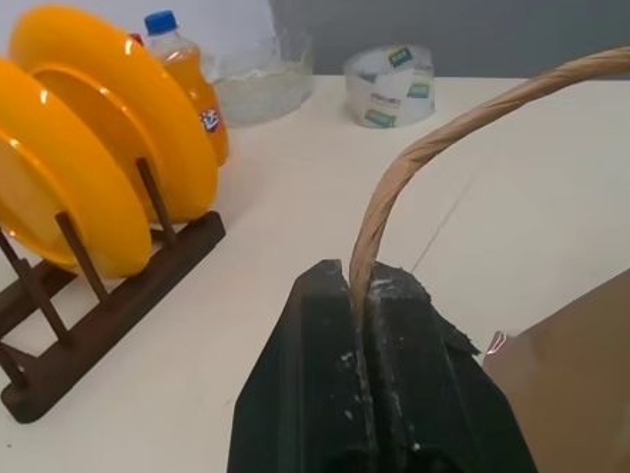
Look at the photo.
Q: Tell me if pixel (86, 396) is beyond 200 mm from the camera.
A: Yes
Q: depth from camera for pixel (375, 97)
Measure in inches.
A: 22.0 in
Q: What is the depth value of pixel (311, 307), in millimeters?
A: 75 mm
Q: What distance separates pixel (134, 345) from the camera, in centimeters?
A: 37.3 cm
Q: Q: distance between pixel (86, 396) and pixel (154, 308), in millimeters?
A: 79 mm
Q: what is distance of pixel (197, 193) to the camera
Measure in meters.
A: 0.403 m
